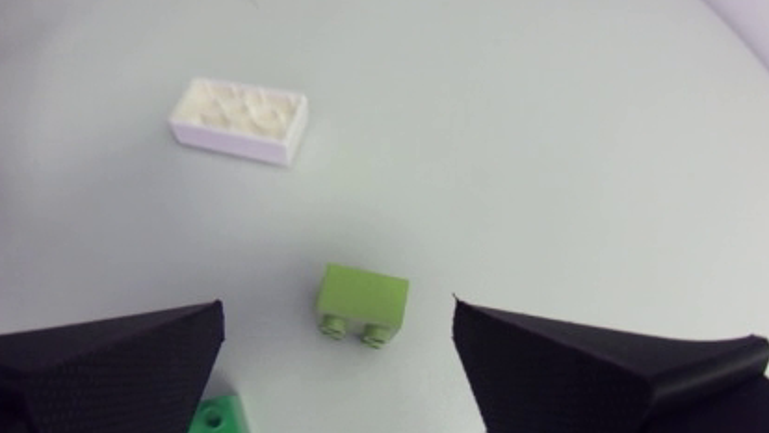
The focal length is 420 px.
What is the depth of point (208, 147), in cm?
21.0
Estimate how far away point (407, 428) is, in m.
0.154
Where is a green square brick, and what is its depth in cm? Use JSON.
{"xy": [363, 296], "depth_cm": 15.0}
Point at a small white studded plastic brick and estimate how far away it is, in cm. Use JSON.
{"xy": [234, 119], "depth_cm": 20.0}
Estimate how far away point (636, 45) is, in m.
0.284
